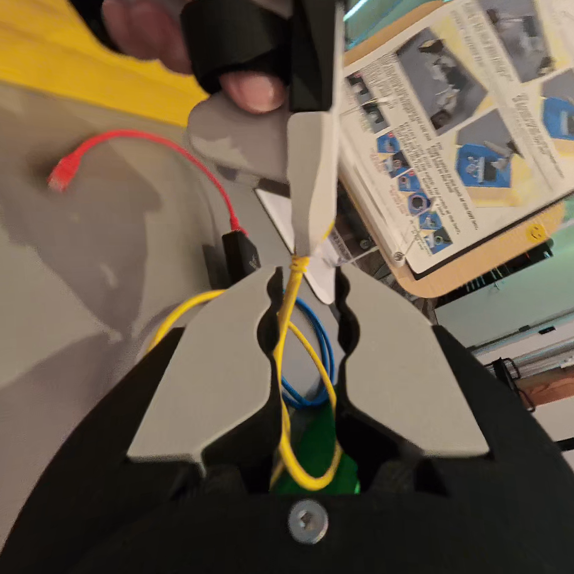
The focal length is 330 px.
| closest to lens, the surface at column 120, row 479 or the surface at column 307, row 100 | the surface at column 120, row 479 |
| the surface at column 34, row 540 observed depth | 0.05 m |
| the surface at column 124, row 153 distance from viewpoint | 0.34 m |
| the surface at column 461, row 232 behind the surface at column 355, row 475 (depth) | 0.20 m |
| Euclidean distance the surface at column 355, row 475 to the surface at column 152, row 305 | 0.20 m |
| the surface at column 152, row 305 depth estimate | 0.28 m |
